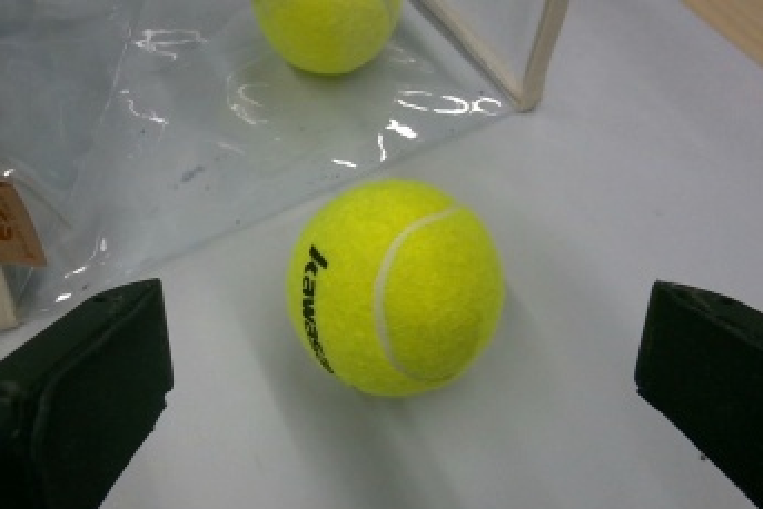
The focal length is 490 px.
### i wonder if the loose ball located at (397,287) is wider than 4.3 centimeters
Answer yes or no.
Yes.

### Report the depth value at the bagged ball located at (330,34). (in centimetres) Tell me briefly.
About 20.4 centimeters.

